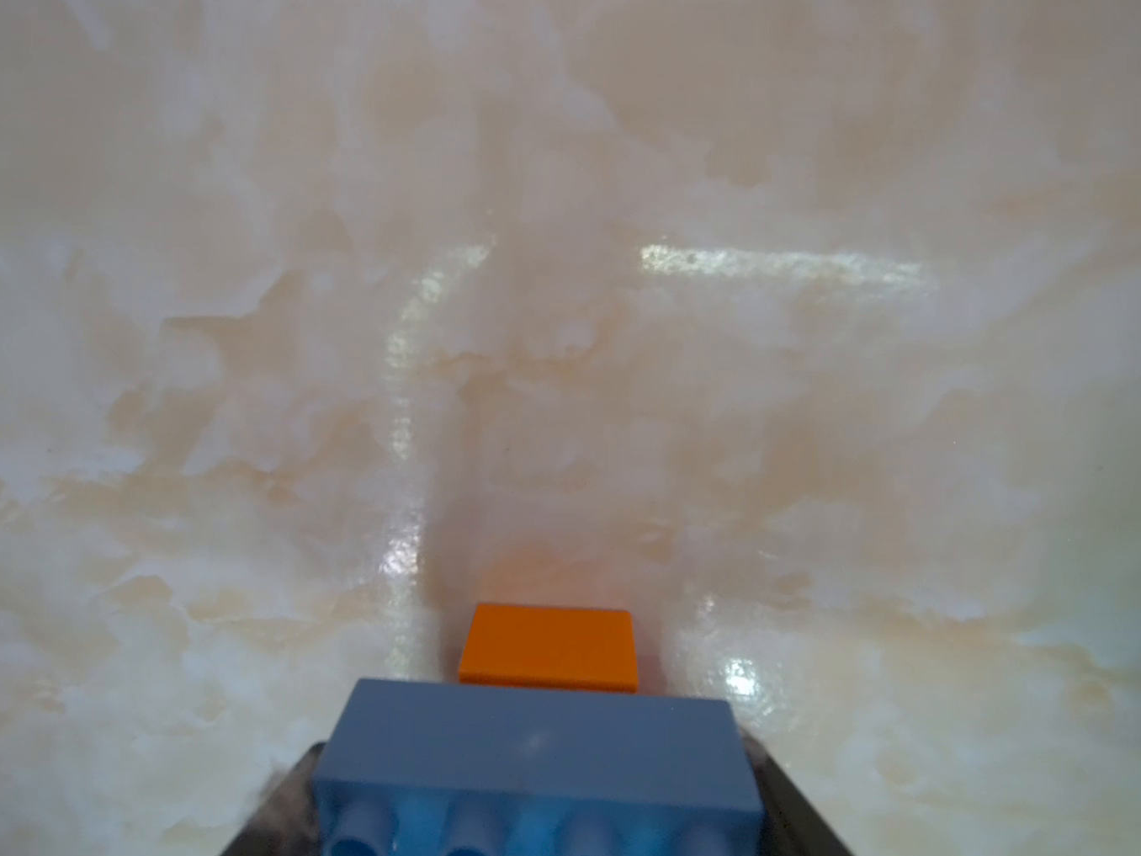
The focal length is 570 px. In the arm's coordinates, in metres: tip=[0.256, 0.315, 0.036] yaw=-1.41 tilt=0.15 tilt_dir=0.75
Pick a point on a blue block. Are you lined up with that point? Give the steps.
Blue block: pixel (542, 823)
Going straight down, the gripper lands at: (522, 787)
Offset right in the picture ~ 0.004 m
Offset up in the picture ~ 0.013 m (as if seen from straight overhead; perspective puts the point's pixel below the landing spot)
Picture right, in the arm's axes = (cos(yaw), sin(yaw)) = (cos(-1.41), sin(-1.41)) = (0.160, -0.987)
Picture up, in the arm's axes = (-sin(yaw), cos(yaw)) = (0.987, 0.160)
Move = offset right * picture right + offset up * picture up = 0.004 * (0.160, -0.987) + 0.013 * (0.987, 0.160) = (0.013, -0.002) m
Target = tip + move = (0.256, 0.315) + (0.013, -0.002) = (0.269, 0.313) m
Distance to move = sqrt(0.013**2 + (-0.002)**2) = 0.013 m
Lined up (within 0.02 m)? 0.013 < 0.02, so yes
